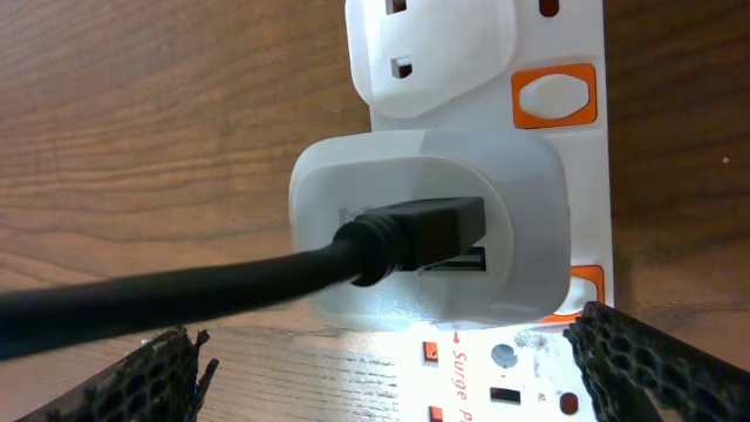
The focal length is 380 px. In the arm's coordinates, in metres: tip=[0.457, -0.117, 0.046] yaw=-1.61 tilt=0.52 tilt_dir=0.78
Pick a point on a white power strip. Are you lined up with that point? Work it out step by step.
White power strip: at (470, 65)
Going straight down, the gripper lands at: (427, 289)
Gap right in the picture ~ 0.019 m
Gap up in the picture ~ 0.073 m
Picture right, in the arm's axes = (cos(yaw), sin(yaw)) = (cos(-1.61), sin(-1.61)) = (-0.039, -0.999)
Picture up, in the arm's axes = (-sin(yaw), cos(yaw)) = (0.999, -0.039)
Move = gap right * picture right + gap up * picture up = 0.019 * (-0.039, -0.999) + 0.073 * (0.999, -0.039) = (0.072, -0.022) m
Target = tip + move = (0.457, -0.117) + (0.072, -0.022) = (0.529, -0.139) m
Distance to move = sqrt(0.072**2 + (-0.022)**2) = 0.075 m
Lined up (within 0.02 m)? 0.075 >= 0.02, so no
